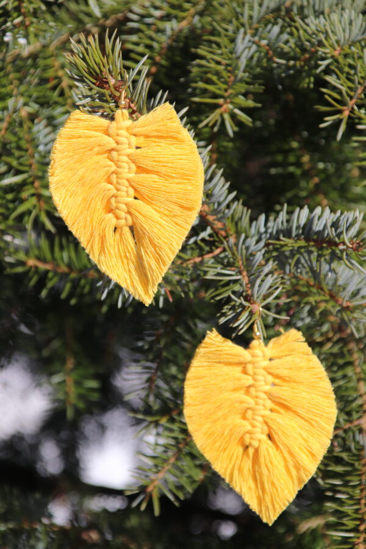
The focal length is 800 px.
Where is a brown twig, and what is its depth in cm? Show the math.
Position in the image: (32, 158)
Opposite edges: (22, 107), (41, 209)
Apparent size = sqrt((41 - 22)^2 + (209 - 107)^2) = 104 px
Physical size: about 4.4 cm
Distance = focal length * physical size / apparent size = 800 * 4.4 / 104 = 33.8 cm
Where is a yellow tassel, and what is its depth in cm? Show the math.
Position in the image: (128, 191)
Opposite edges: (117, 112), (148, 302)
Apparent size = sqrt((148 - 117)^2 + (302 - 112)^2) = 193 px
Physical size: about 6.8 cm
Distance = focal length * physical size / apparent size = 800 * 6.8 / 193 = 28.2 cm
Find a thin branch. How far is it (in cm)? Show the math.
Position in the image: (59, 268)
Opposite edges: (24, 261), (99, 276)
Apparent size = sqrt((99 - 24)^2 + (276 - 261)^2) = 76 px
Physical size: about 3.4 cm
Distance = focal length * physical size / apparent size = 800 * 3.4 / 76 = 35.8 cm
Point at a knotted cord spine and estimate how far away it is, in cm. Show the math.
Position in the image: (121, 168)
Opposite edges: (121, 111), (122, 226)
Apparent size = sqrt((122 - 121)^2 + (226 - 111)^2) = 115 px
Physical size: about 4.0 cm
Distance = focal length * physical size / apparent size = 800 * 4.0 / 115 = 27.8 cm
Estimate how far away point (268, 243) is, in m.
0.329
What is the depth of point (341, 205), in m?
0.376
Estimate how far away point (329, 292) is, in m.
0.328
